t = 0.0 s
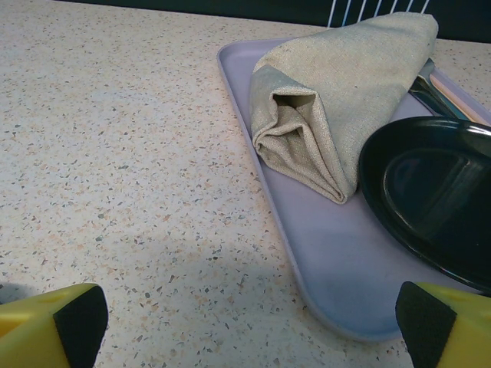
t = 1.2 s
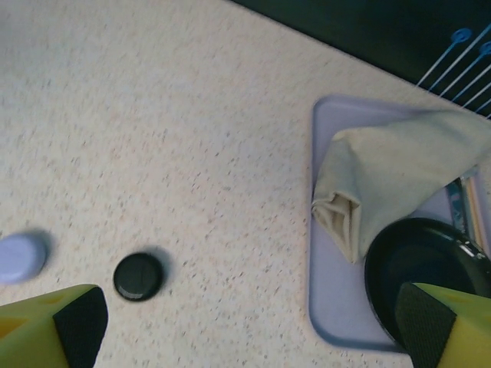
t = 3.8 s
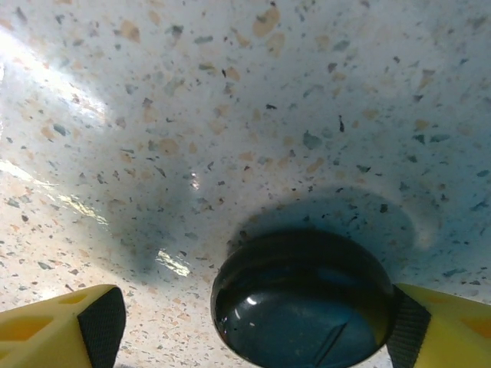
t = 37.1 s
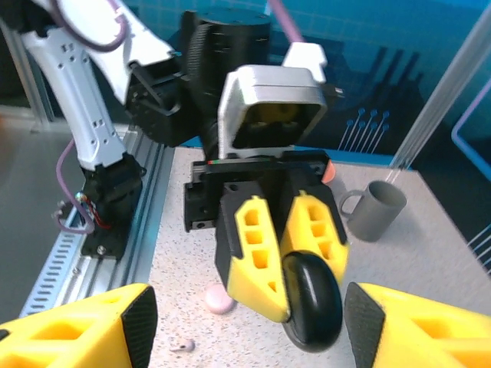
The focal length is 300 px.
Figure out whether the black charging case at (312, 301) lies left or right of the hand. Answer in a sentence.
Relative to the gripper, the black charging case at (312, 301) is on the right.
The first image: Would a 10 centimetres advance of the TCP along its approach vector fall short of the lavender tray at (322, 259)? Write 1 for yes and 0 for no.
0
